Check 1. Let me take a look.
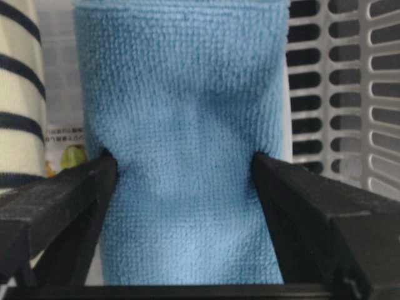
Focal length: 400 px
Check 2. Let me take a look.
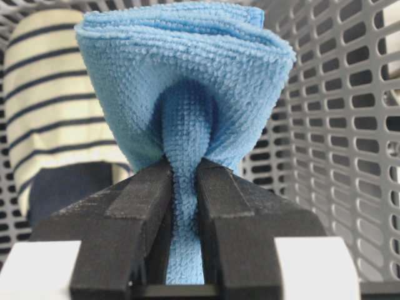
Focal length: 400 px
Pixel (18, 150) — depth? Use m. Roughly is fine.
Maybe 0.32 m.
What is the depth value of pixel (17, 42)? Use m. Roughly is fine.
0.32 m from the camera.
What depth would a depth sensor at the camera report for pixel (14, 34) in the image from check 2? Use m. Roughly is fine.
About 0.32 m.
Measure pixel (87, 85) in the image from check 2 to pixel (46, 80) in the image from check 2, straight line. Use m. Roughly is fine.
Estimated: 0.03 m.
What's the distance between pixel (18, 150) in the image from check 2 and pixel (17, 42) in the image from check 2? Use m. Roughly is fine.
roughly 0.09 m
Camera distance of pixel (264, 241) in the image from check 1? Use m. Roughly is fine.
Somewhere near 0.16 m.
